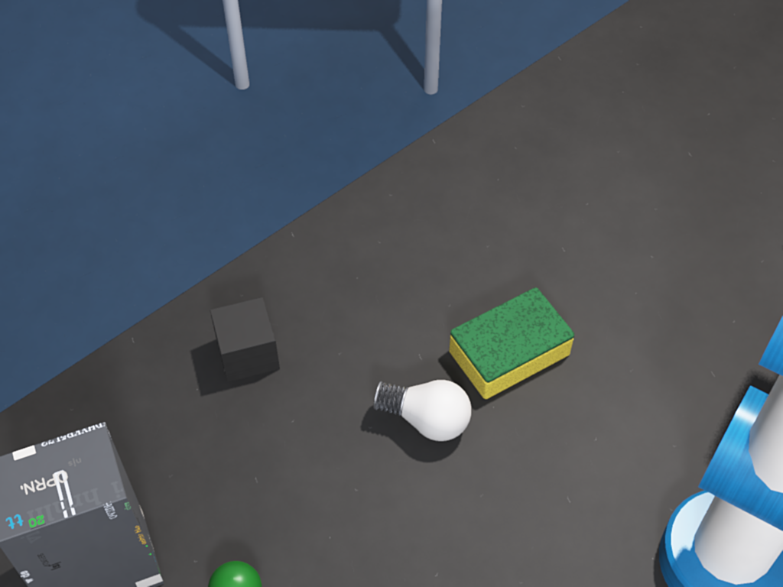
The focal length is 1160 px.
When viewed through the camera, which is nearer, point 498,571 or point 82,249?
point 498,571

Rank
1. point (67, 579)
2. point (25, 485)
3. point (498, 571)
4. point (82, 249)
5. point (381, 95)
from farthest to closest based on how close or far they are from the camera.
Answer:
point (381, 95) → point (82, 249) → point (498, 571) → point (67, 579) → point (25, 485)

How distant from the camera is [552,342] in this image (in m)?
1.039

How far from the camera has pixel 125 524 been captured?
33.16 inches

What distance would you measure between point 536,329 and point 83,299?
1200 millimetres

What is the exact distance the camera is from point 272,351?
40.81 inches

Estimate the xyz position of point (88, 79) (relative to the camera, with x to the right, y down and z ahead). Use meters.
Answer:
(-0.614, -0.434, 2.351)

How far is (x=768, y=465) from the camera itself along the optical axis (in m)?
0.757

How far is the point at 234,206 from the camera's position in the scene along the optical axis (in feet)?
7.088

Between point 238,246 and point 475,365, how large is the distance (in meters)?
1.146

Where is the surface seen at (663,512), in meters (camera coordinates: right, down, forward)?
(0.230, 0.186, 0.983)

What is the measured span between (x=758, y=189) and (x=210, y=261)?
1142 millimetres

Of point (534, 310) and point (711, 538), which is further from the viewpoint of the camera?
point (534, 310)

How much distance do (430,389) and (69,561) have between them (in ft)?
1.069

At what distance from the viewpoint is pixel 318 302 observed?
3.630ft

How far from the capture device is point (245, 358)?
40.62 inches

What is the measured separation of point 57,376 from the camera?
105.9 cm
